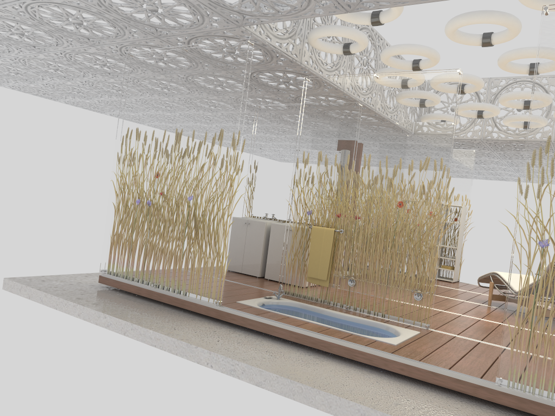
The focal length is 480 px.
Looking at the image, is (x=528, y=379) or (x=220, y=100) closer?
(x=528, y=379)

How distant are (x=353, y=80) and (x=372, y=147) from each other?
0.81 meters

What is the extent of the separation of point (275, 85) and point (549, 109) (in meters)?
4.42

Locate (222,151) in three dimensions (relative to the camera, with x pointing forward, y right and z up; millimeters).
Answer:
(4726, -541, 552)

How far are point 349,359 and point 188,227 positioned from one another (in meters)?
2.06

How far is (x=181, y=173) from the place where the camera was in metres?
5.01

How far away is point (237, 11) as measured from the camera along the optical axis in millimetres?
4479

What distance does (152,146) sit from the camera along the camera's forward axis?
17.3 feet

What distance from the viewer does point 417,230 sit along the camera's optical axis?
192 inches

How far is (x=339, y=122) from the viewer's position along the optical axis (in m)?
5.44

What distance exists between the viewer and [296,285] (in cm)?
561

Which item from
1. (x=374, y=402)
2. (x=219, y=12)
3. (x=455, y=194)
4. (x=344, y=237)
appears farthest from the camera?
(x=455, y=194)

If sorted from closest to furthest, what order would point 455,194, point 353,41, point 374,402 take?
point 374,402 → point 353,41 → point 455,194

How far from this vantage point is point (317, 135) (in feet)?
18.3

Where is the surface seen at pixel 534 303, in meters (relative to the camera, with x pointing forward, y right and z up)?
(3.18, 1.70, -0.63)

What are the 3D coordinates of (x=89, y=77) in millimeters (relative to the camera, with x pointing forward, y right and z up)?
(8082, -3167, 2192)

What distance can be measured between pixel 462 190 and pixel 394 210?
5064 millimetres

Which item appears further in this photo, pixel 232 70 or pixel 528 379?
pixel 232 70

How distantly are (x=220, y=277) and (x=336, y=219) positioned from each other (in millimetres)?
1517

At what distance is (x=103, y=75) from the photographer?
25.4 ft

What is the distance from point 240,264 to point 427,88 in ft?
11.6

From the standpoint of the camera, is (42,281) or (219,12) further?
(42,281)

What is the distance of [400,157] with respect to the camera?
5.03 metres
